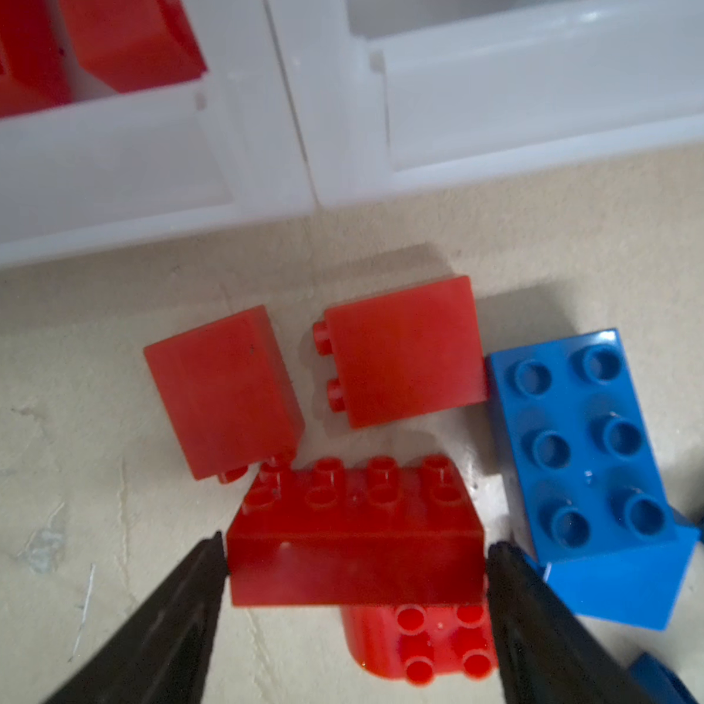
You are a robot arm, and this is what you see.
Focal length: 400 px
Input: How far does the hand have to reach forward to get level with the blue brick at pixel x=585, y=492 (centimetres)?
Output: 0.7
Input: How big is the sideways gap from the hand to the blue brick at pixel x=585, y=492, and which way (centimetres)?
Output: right by 5.5
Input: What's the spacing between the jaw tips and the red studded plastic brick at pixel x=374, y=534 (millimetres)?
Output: 9
